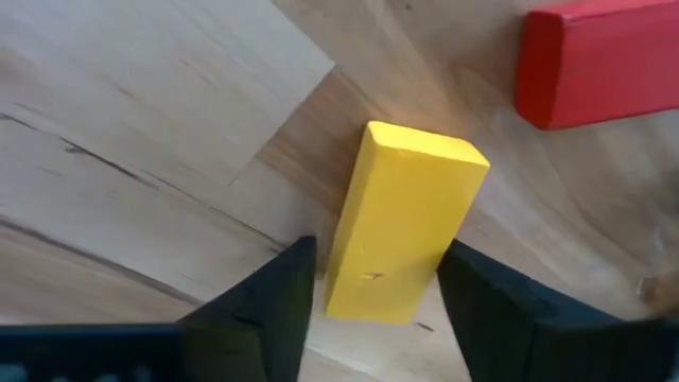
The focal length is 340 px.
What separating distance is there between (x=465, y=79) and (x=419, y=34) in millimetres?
17

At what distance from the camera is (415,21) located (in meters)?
0.08

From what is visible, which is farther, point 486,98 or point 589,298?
point 589,298

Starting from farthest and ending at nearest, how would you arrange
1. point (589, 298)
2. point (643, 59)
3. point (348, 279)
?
point (589, 298), point (348, 279), point (643, 59)

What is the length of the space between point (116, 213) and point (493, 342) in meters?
0.10

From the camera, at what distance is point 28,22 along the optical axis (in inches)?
2.67

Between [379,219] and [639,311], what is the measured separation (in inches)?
5.90

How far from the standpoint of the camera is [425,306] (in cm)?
13.0

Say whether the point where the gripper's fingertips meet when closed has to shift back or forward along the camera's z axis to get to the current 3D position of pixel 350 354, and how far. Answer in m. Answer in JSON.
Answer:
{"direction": "forward", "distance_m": 0.033}

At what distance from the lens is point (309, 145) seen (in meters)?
0.09

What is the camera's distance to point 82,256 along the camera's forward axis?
0.10 metres

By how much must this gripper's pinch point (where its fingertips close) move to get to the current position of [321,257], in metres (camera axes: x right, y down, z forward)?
(-0.018, 0.003, 0.002)

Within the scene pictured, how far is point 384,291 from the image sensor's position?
3.96 inches

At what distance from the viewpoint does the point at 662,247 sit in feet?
0.43

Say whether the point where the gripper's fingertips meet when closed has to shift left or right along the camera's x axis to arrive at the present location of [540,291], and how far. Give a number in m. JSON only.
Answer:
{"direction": "right", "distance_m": 0.029}

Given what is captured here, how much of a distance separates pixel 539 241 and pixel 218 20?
0.12 m

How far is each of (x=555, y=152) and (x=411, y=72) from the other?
0.172 feet

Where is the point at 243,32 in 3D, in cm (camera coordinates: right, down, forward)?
(-2.2, -3.4, 7.4)

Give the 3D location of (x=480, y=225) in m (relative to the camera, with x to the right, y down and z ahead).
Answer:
(0.045, 0.011, 0.113)

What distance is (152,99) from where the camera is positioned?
0.258 feet

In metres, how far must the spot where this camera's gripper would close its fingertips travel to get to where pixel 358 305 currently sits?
0.02

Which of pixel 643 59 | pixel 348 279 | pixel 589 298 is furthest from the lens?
pixel 589 298

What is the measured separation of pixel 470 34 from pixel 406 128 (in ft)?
0.09

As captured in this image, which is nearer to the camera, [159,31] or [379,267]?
[159,31]

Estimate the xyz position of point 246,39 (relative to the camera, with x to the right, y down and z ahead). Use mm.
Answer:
(-21, -33, 74)

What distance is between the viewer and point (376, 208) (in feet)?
0.27

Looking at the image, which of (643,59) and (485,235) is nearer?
(643,59)
